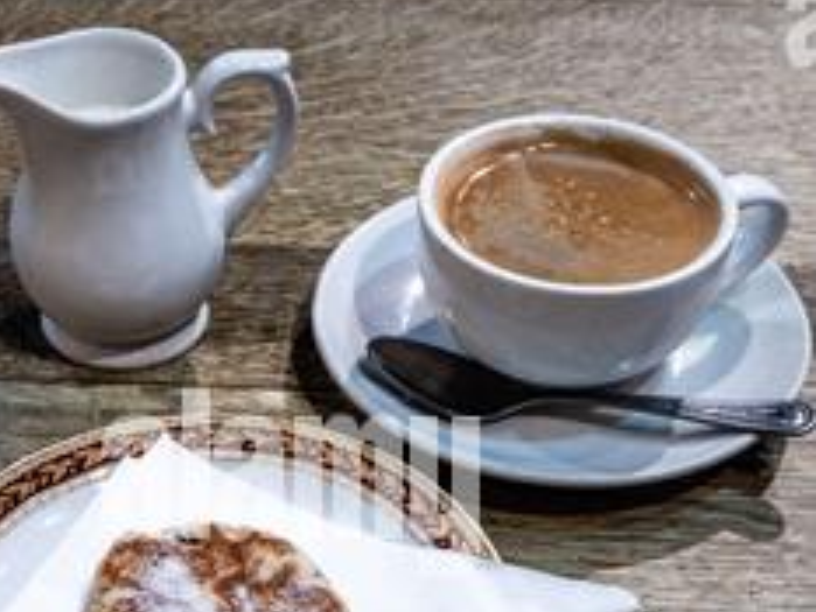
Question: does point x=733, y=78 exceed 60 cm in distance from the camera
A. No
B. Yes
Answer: B.

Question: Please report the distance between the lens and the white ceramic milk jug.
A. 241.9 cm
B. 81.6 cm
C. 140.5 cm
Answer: B.

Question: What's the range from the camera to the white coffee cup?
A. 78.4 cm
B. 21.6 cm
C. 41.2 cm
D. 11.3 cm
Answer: A.

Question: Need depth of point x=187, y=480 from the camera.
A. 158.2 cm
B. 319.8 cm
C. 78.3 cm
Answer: C.

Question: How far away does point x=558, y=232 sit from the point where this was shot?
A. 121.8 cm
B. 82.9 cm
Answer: B.

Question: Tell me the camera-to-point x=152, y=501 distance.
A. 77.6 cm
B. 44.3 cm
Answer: A.

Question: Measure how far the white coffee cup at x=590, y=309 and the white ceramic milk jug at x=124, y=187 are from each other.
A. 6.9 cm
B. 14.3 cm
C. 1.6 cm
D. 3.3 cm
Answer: B.

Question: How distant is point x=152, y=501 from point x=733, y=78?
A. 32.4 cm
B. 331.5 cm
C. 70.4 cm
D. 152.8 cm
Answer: A.

